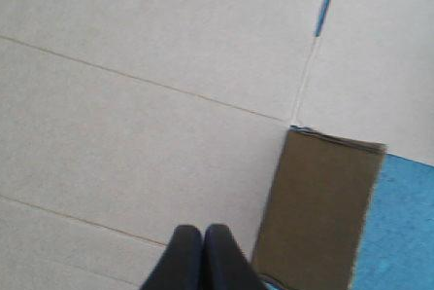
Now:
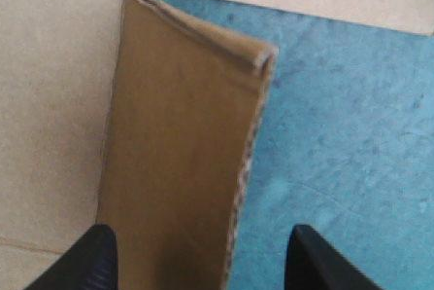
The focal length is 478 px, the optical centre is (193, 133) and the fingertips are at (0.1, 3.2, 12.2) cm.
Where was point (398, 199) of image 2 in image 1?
[426, 258]
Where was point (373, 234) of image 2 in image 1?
[412, 279]
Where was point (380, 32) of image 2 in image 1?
[415, 163]
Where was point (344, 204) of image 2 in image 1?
[394, 258]
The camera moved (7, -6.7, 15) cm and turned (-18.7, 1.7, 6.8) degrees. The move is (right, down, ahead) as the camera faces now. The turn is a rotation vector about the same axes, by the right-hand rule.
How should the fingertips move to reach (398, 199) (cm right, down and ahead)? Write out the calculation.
Match in image 1: (426, 258)
Lens distortion: small
Corrected for the turn = (426, 258) rotated by (18.7, -1.7, -6.8) degrees = (407, 72)
Disparity in y = 72 − 199 = -127 px
Pixels from centre = 72 − 133 = -61 px
Depth = (focal length × move down − pixels from centre × move ahead) ÷ disparity = (478 × (-6.7) − (-61) × 15) ÷ (-127) = (-3202.6 − (-915)) ÷ (-127) = -2287.6 ÷ (-127) = 18.0 cm
Right of the camera = (x − centre x) × depth ÷ focal length = (398 − 193) × 18.0 ÷ 478 = 7.7 cm
Down from the camera = (y − centre y) × depth ÷ focal length = (199 − 133) × 18.0 ÷ 478 = 2.5 cm
Offset = (right, down, depth) − fingertips = (7.7, 2.5, 18.0) − (0.1, 3.2, 12.2) = (7.6, -0.7, 5.8) cm
Between the fingers? no
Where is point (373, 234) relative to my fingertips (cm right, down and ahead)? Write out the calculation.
Match in image 1: (412, 279)
Lens distortion: small
Corrected for the turn = (412, 279) rotated by (18.7, -1.7, -6.8) degrees = (394, 94)
Disparity in y = 94 − 234 = -140 px
Pixels from centre = 94 − 133 = -39 px
Depth = (focal length × move down − pixels from centre × move ahead) ÷ disparity = (478 × (-6.7) − (-39) × 15) ÷ (-140) = (-3202.6 − (-585)) ÷ (-140) = -2617.6 ÷ (-140) = 18.7 cm
Right of the camera = (x − centre x) × depth ÷ focal length = (373 − 193) × 18.7 ÷ 478 = 7.0 cm
Down from the camera = (y − centre y) × depth ÷ focal length = (234 − 133) × 18.7 ÷ 478 = 4.0 cm
Offset = (right, down, depth) − fingertips = (7.0, 4.0, 18.7) − (0.1, 3.2, 12.2) = (6.9, 0.8, 6.5) cm
Between the fingers? no
